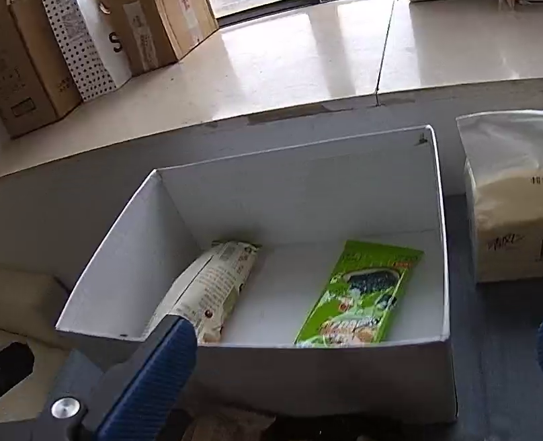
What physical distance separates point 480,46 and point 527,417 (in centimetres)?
39.5

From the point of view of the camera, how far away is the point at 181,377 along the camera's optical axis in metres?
0.102

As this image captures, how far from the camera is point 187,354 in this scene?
106 millimetres

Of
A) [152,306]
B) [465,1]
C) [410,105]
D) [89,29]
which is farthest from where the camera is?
[89,29]

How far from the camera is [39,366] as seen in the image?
0.850m

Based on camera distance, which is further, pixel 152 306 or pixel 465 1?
pixel 465 1

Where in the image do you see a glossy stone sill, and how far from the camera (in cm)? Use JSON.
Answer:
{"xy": [437, 58], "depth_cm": 40.5}

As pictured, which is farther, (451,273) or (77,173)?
(77,173)

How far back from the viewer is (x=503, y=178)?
291mm

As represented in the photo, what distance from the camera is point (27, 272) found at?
88.5 cm

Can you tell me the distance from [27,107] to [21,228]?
0.264 m

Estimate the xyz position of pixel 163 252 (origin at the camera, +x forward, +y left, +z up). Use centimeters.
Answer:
(43.7, 11.8, -3.5)

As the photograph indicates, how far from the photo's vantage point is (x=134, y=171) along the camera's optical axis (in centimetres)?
54.7

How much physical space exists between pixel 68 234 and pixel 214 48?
1.479 ft

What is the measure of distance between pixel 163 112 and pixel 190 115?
7.3 cm

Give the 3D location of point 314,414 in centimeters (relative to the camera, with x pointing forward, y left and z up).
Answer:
(26.9, -2.5, -13.7)

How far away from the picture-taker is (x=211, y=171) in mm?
413

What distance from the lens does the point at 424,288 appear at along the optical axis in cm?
34.1
